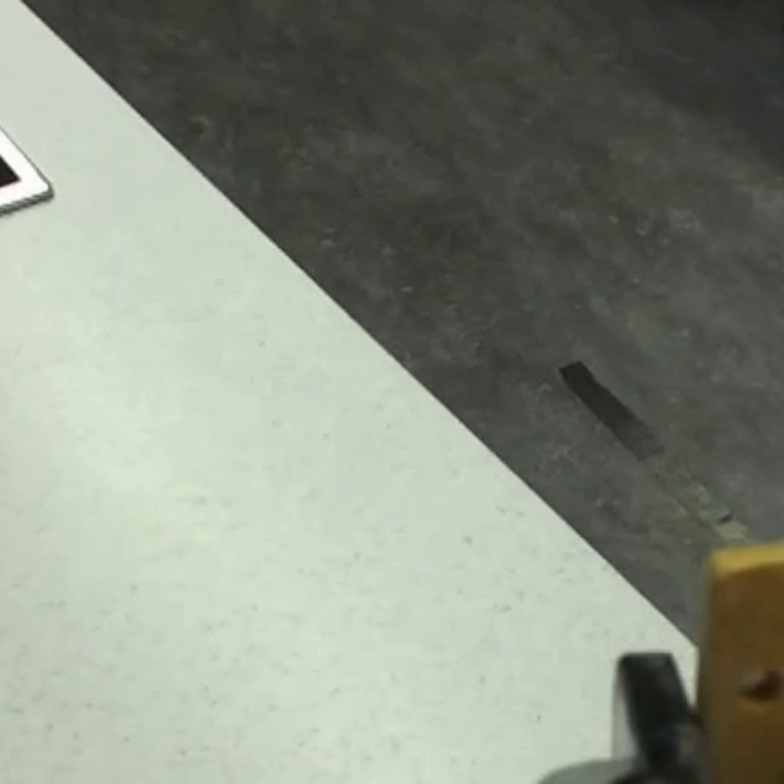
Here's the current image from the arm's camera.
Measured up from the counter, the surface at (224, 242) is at 0 centimeters.
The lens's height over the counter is 36 centimeters.
